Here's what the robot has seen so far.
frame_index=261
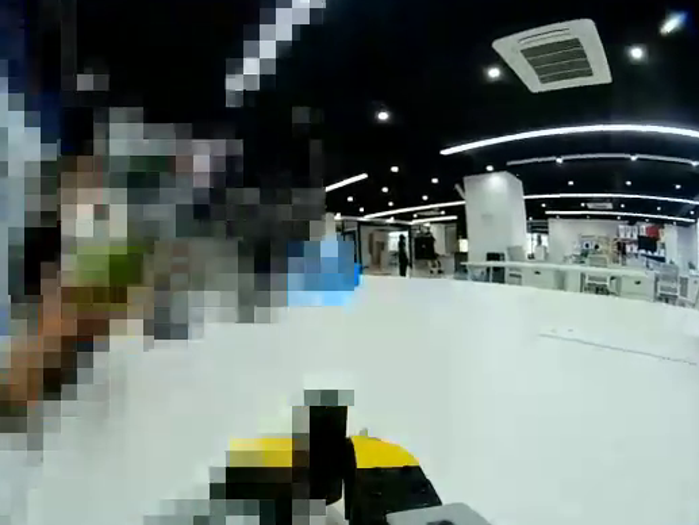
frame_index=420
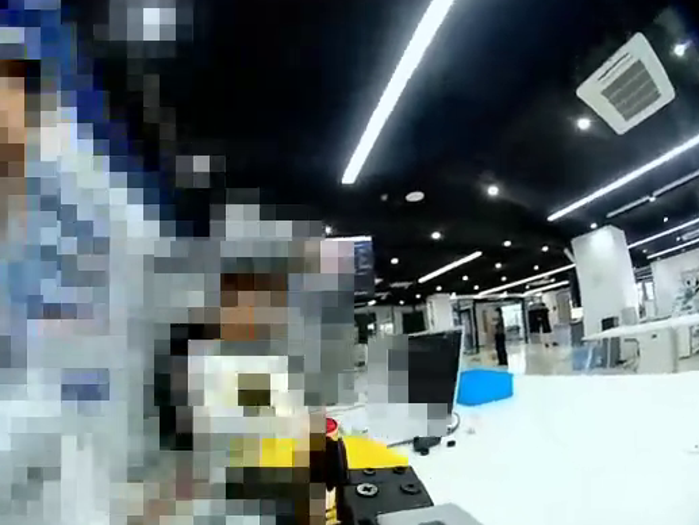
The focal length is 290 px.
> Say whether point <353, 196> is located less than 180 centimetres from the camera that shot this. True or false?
False
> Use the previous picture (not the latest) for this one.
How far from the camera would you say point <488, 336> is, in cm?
38.7 centimetres
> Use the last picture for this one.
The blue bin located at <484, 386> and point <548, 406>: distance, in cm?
25.4 centimetres
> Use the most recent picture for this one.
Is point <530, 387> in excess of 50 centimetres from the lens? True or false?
True
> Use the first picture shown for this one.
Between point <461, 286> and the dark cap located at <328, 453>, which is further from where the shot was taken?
Point <461, 286>
